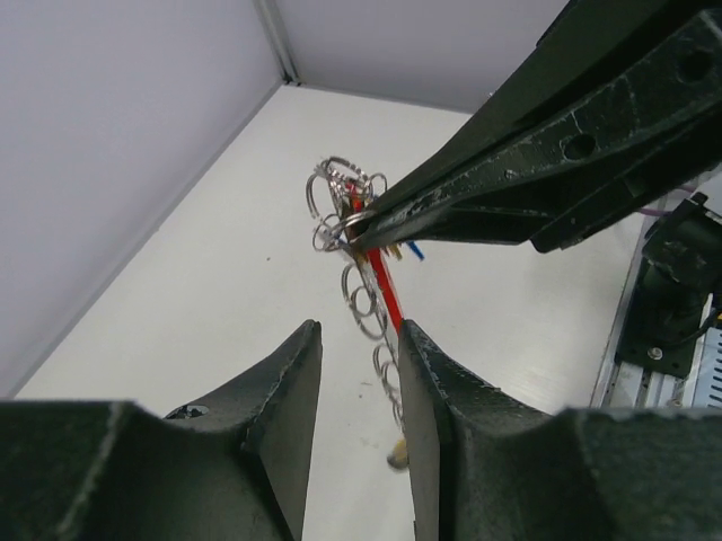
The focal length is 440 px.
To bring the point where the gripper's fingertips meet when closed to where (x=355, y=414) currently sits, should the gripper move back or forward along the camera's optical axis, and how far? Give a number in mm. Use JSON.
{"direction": "forward", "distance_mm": 369}

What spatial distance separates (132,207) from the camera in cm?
74.7

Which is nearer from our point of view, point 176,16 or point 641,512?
point 641,512

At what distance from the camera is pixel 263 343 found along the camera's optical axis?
595mm

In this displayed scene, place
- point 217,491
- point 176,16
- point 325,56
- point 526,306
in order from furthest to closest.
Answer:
point 325,56 > point 176,16 > point 526,306 > point 217,491

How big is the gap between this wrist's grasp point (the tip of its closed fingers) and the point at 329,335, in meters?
0.44

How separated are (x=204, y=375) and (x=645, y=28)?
58.4 centimetres

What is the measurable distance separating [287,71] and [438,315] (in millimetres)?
676

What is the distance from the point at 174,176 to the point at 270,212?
0.714 feet

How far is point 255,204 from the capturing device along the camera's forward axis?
0.74 meters

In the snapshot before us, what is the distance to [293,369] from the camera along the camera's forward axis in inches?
3.86

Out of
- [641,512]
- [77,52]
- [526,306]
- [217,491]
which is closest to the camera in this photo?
[641,512]

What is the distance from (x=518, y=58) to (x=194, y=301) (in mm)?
628

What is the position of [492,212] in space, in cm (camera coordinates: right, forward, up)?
(5.0, 17.0, 2.4)

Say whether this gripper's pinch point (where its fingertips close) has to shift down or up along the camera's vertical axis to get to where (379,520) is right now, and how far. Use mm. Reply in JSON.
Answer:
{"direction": "down", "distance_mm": 235}

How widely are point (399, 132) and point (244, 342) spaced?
1.428ft

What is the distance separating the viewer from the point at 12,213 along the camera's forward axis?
59.5 centimetres

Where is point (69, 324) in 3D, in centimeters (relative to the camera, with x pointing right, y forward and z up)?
(-46.1, 69.1, -7.7)

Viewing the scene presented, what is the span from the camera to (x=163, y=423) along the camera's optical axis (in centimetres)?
3.8

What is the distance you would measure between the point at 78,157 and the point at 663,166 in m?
0.73

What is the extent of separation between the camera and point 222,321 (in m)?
0.63

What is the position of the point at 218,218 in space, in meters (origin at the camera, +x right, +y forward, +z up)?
(-0.241, 0.742, 0.096)

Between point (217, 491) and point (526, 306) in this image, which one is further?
point (526, 306)

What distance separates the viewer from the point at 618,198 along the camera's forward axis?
16.0 centimetres

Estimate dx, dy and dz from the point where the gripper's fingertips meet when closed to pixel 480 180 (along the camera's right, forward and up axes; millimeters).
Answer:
(40, 1, 50)

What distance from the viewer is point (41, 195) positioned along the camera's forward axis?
61.9cm

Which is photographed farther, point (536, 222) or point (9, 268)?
point (9, 268)
